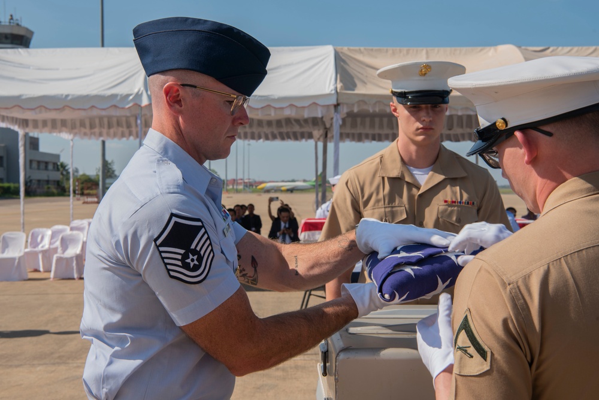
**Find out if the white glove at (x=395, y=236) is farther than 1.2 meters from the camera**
Yes.

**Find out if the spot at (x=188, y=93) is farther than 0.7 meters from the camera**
Yes.

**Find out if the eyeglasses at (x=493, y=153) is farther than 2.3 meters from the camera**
No.

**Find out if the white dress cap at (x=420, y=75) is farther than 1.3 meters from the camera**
Yes.

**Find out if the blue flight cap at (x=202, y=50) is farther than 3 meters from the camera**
No.

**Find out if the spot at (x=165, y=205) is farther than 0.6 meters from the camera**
Yes.

